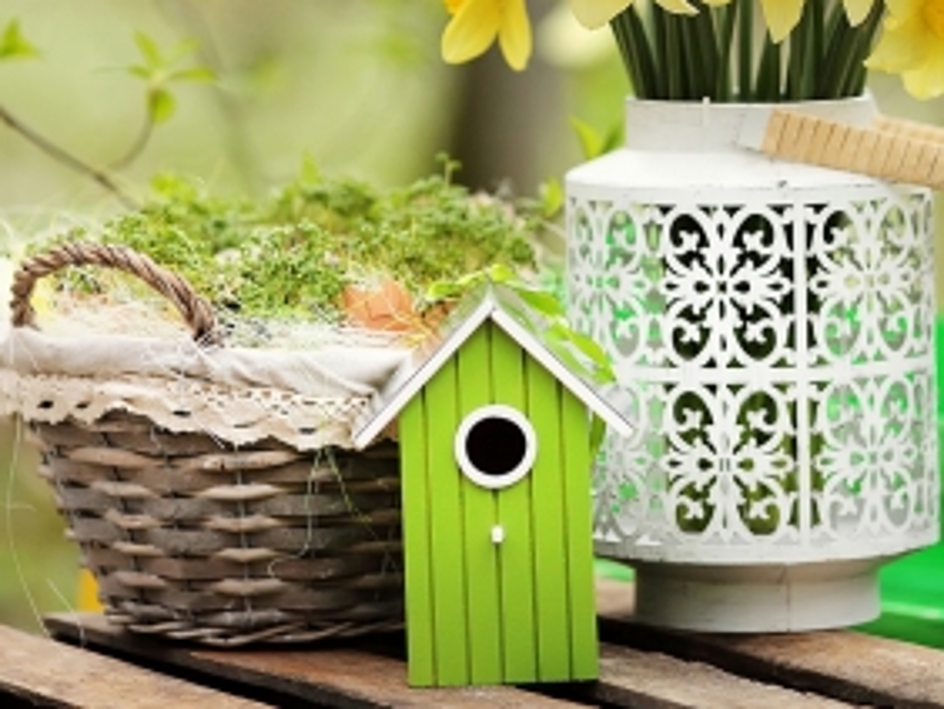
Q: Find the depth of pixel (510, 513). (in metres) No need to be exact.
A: Around 1.6 m
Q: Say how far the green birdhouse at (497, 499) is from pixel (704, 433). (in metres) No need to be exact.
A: Around 0.1 m
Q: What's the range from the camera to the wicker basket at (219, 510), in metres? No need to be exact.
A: Around 1.7 m
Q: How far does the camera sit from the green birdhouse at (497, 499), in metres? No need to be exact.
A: Around 1.6 m
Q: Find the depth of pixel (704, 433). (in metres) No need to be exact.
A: Around 1.7 m
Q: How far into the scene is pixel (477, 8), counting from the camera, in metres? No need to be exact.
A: Around 1.7 m
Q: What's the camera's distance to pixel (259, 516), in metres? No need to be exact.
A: Around 1.7 m
